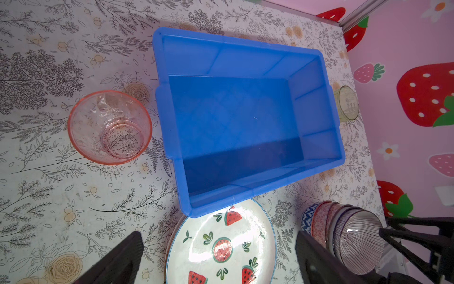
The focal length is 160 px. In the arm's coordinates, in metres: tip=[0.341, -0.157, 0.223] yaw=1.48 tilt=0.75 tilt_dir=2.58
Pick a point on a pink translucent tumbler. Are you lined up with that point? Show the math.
Pink translucent tumbler: at (109, 120)
Spot straight below the gripper: (182, 209)
Offset right in the picture ≈ -0.106 m
Offset up in the picture ≈ 0.122 m
Picture right, in the arm's axes = (cos(yaw), sin(yaw)) = (cos(1.48), sin(1.48)) = (0.091, 0.996)
Picture up, in the arm's axes = (-sin(yaw), cos(yaw)) = (-0.996, 0.091)
Move = offset right × picture right + offset up × picture up = -0.106 × (0.091, 0.996) + 0.122 × (-0.996, 0.091) = (-0.131, -0.094) m
Goal = tip + move = (0.341, -0.157) + (-0.131, -0.094) = (0.210, -0.251) m
Distance to move = √((-0.131)² + (-0.094)²) = 0.161 m
Lined up (within 0.02 m)? 0.161 ≥ 0.02, so no
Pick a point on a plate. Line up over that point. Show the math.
Plate: at (223, 246)
Spot straight below the gripper: (182, 209)
Offset right in the picture ≈ 0.087 m
Offset up in the picture ≈ -0.075 m
Picture right, in the arm's axes = (cos(yaw), sin(yaw)) = (cos(1.48), sin(1.48)) = (0.091, 0.996)
Picture up, in the arm's axes = (-sin(yaw), cos(yaw)) = (-0.996, 0.091)
Move = offset right × picture right + offset up × picture up = 0.087 × (0.091, 0.996) + (-0.075) × (-0.996, 0.091) = (0.083, 0.080) m
Goal = tip + move = (0.341, -0.157) + (0.083, 0.080) = (0.424, -0.077) m
Distance to move = √(0.083² + 0.080²) = 0.115 m
Lined up to begin with (within 0.02 m)? 0.115 ≥ 0.02, so no
